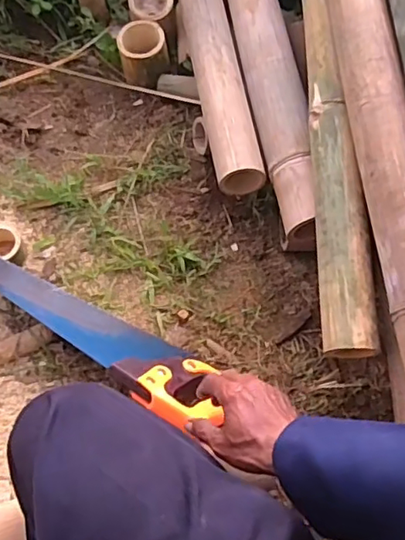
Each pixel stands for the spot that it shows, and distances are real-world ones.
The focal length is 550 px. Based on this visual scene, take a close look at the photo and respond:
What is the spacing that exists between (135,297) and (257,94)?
357mm

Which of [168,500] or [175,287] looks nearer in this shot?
[168,500]

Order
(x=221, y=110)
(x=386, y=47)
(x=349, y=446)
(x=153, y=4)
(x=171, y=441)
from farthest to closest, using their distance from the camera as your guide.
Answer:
(x=153, y=4) > (x=221, y=110) > (x=386, y=47) > (x=171, y=441) > (x=349, y=446)

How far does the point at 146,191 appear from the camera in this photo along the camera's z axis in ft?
2.922

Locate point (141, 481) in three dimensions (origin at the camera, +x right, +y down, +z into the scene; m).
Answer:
(-0.049, 0.172, 0.460)

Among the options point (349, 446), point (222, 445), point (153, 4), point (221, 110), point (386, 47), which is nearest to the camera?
point (349, 446)

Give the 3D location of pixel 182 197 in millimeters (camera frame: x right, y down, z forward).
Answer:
(-33, -118, 896)

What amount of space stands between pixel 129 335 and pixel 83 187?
0.844 ft

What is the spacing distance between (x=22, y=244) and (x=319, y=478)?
1.825ft

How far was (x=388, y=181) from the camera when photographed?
60.5 cm

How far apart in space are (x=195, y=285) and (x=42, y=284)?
0.218 m

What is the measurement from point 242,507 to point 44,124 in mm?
721

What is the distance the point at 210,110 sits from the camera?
2.723 ft

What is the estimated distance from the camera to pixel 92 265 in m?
0.830

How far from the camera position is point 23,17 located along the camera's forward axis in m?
1.015

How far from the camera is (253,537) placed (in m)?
0.439

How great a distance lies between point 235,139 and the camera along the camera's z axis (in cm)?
78.6

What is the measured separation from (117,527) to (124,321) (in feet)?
1.232

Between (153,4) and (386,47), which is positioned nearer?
(386,47)

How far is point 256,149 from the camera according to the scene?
802mm

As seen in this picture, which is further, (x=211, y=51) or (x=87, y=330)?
(x=211, y=51)

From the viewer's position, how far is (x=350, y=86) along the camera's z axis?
2.195 feet

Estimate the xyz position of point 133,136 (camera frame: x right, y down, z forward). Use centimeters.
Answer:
(-11.8, -22.9, 94.2)
